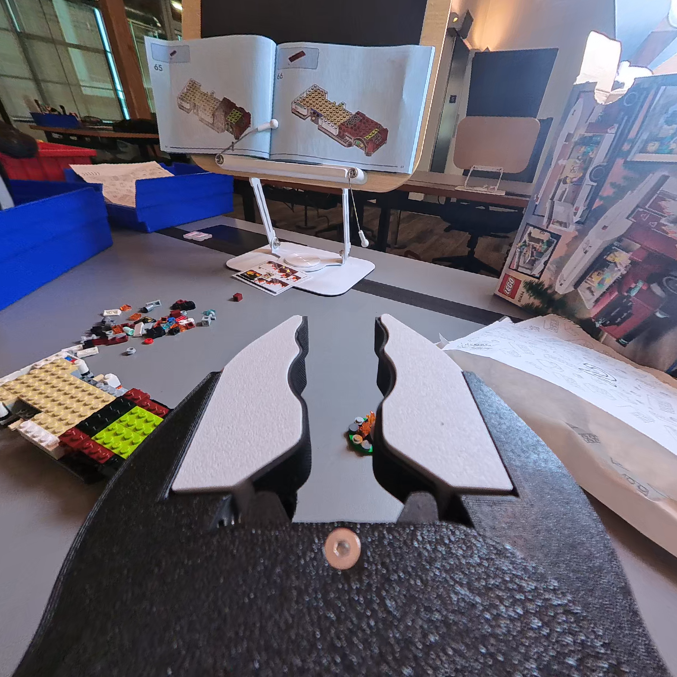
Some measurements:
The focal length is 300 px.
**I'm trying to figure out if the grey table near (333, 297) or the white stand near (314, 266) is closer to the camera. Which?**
grey table

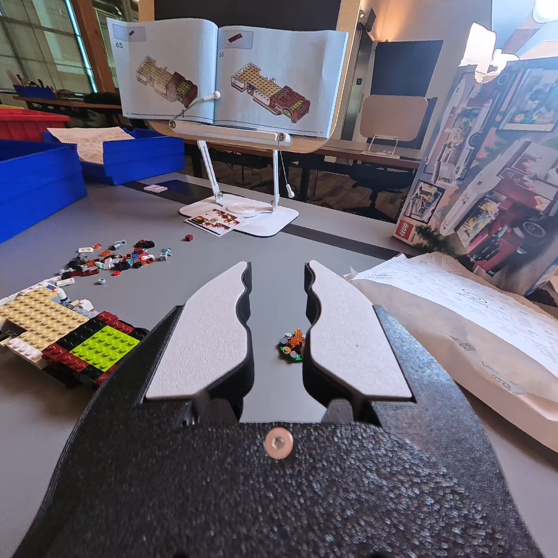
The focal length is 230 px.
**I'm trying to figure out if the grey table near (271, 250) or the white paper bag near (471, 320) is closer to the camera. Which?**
white paper bag

